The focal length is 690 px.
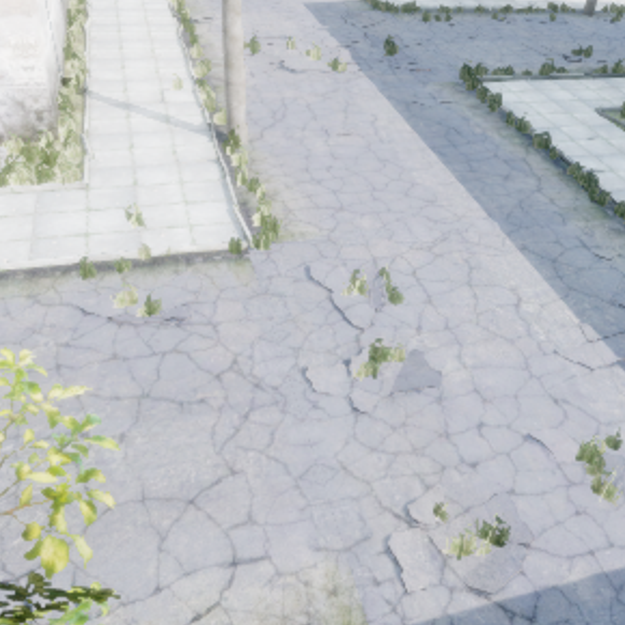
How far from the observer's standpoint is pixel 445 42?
26.5 metres

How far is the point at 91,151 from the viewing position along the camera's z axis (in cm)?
1711

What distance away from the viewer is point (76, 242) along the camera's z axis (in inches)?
554

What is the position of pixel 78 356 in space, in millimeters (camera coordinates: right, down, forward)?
(-3650, 701, 11334)

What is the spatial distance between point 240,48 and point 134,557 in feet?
40.5

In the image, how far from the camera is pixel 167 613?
786cm

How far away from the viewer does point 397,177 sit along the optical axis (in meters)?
16.9

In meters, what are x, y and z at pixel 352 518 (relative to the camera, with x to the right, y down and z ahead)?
(0.55, 2.66, 8.87)

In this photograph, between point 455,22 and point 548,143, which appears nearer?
point 548,143

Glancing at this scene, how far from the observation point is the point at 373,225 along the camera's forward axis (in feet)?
49.1

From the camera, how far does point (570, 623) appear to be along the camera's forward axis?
769cm

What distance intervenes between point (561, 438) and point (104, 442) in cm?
799

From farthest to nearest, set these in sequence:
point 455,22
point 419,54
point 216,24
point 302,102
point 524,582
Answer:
1. point 455,22
2. point 216,24
3. point 419,54
4. point 302,102
5. point 524,582

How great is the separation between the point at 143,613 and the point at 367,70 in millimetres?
19663

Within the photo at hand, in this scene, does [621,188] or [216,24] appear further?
[216,24]

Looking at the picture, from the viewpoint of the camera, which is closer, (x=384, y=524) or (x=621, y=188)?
(x=384, y=524)

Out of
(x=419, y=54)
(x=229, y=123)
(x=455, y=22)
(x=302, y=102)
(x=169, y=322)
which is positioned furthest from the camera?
(x=455, y=22)

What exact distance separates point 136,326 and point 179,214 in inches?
153

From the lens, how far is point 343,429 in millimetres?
10110

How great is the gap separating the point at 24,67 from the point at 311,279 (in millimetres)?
8916

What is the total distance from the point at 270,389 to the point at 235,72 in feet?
30.7

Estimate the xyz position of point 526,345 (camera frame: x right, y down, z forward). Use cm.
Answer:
(378, 58, 1175)

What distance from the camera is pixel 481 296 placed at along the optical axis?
12916 mm
